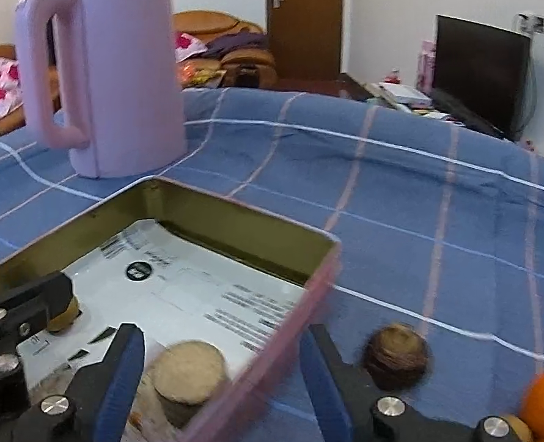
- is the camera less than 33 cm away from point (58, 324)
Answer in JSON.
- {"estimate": true}
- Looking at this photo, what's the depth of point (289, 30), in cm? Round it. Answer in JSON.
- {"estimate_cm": 386}
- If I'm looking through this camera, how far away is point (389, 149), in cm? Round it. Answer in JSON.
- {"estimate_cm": 34}
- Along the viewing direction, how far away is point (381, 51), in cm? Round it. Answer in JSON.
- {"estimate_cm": 305}
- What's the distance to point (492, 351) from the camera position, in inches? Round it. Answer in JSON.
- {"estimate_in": 8}
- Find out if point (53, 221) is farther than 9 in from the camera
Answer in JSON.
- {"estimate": true}
